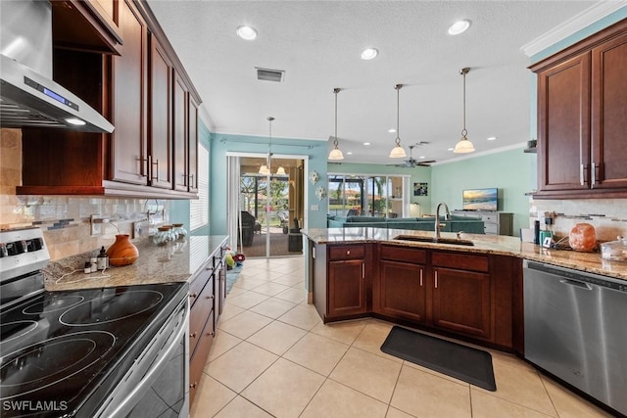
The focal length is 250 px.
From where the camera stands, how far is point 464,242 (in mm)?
2467

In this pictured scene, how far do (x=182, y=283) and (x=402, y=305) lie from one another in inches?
82.9

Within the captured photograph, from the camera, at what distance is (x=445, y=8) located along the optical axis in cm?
189

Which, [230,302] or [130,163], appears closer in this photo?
[130,163]

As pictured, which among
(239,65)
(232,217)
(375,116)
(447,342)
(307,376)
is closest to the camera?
(307,376)

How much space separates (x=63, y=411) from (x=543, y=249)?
9.79 feet

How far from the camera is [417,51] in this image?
8.05 feet

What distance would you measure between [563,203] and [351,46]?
2452 mm

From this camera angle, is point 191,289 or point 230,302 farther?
point 230,302

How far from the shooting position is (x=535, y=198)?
2236mm

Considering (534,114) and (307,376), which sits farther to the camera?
(534,114)

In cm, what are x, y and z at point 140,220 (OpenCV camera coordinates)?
(-166, 11, 236)

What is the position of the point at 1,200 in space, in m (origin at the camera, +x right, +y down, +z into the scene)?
(-1.39, -0.04, 1.10)

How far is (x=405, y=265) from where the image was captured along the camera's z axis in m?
2.48

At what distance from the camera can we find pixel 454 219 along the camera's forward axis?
575 centimetres

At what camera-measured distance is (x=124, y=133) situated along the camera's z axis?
4.35 ft

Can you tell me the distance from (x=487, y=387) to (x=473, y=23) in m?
2.83

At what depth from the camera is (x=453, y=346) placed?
7.23ft

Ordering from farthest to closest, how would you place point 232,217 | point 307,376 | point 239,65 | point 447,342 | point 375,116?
point 232,217
point 375,116
point 239,65
point 447,342
point 307,376

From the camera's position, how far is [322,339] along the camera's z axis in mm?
2348

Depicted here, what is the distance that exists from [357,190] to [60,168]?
8.71m

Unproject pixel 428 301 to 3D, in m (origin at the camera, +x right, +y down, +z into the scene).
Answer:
(1.11, 0.90, 2.38)

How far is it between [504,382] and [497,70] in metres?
3.14
